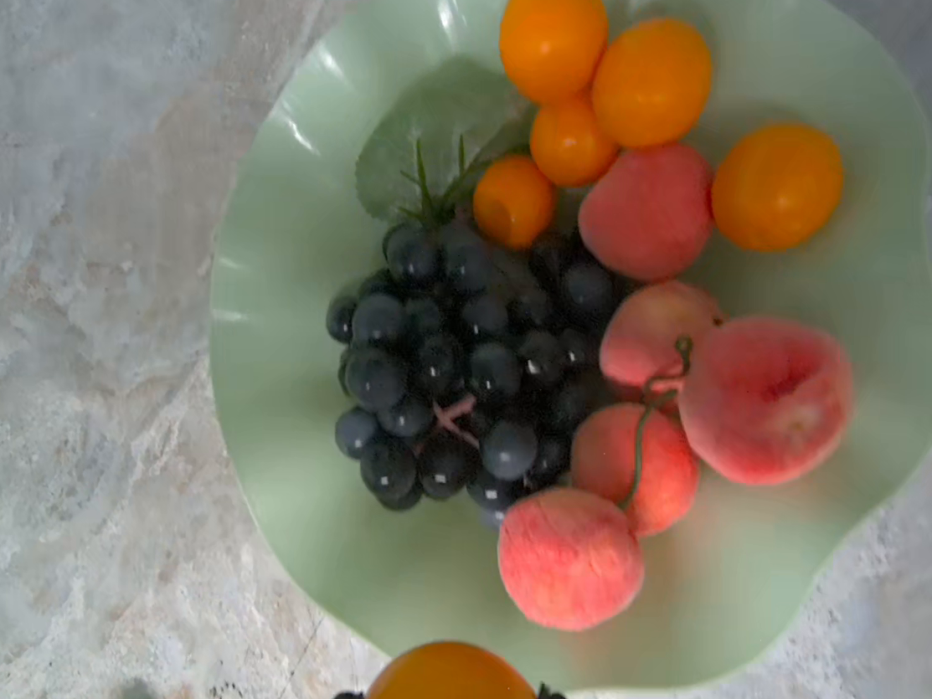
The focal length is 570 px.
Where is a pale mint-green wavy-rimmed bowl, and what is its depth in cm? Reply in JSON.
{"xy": [399, 574], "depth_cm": 19.9}
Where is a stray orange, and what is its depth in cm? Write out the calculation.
Position in the image: (656, 69)
Edges: (593, 83), (710, 83)
Span in the image = 710 - 593 = 117 px
Actual span ~ 3.2 cm
Depth = focal length * actual span / span in the image = 570 * 3.2 / 117 = 15.6 cm
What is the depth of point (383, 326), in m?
0.175
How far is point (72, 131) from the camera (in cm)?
32.8
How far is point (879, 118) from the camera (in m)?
0.146
